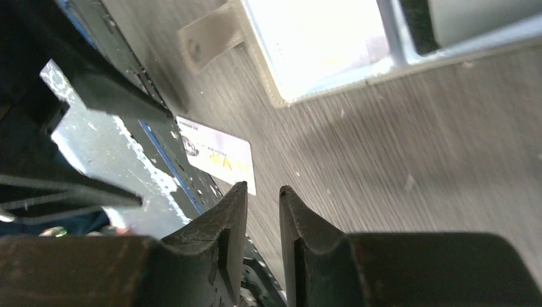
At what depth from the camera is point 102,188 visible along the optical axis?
175mm

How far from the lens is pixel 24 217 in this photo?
18.1 centimetres

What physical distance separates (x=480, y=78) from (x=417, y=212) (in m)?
0.073

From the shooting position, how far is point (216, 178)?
0.853 ft

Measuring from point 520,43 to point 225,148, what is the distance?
7.09 inches

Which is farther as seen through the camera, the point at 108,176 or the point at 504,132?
the point at 108,176

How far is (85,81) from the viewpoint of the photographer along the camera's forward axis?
20.2cm

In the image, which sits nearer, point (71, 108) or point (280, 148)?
point (280, 148)

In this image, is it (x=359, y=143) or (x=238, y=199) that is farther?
(x=359, y=143)

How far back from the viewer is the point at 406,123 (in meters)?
0.125

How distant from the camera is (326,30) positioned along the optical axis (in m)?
0.114

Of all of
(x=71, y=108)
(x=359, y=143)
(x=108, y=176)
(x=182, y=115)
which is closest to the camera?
(x=359, y=143)

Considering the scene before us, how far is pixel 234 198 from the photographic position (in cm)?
12.0

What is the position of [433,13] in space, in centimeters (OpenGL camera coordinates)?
(6.0, 5.2, -9.9)

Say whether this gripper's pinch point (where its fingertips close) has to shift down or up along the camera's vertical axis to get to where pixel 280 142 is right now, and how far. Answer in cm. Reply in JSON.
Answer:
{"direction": "up", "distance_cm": 2.8}

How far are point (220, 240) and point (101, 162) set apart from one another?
47.9 cm

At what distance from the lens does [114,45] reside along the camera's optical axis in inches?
9.75

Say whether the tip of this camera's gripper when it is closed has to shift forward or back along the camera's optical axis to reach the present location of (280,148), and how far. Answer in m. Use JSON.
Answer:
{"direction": "forward", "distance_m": 0.035}

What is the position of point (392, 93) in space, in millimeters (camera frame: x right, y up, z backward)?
(55, 28, -122)

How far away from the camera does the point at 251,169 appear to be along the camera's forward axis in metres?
0.217

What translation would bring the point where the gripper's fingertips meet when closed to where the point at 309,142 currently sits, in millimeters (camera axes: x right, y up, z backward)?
(28, 26, -17)

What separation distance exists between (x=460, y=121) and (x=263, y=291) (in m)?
0.271

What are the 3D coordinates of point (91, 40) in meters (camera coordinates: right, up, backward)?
(-0.174, 0.115, -0.269)

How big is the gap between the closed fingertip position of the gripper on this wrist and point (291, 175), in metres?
0.047

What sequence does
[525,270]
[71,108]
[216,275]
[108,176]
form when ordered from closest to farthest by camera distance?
[525,270] → [216,275] → [71,108] → [108,176]

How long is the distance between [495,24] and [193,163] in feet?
0.786
